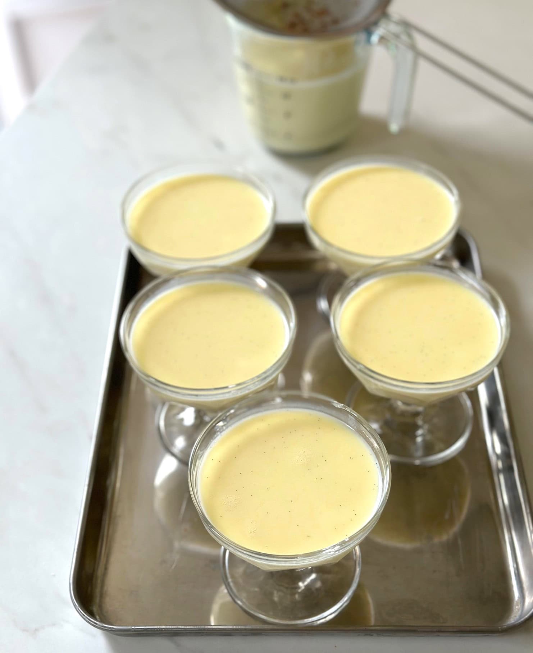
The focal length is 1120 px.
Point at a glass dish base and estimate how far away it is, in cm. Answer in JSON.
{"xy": [292, 589], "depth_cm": 57.3}
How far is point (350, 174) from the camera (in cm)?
73.8
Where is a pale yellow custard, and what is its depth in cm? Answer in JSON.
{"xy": [289, 482], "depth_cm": 56.0}
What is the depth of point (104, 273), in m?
0.747
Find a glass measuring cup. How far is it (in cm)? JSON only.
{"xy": [313, 83], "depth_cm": 74.5}
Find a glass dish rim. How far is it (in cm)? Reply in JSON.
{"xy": [313, 404], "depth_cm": 59.5}
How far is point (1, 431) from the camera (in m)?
0.646
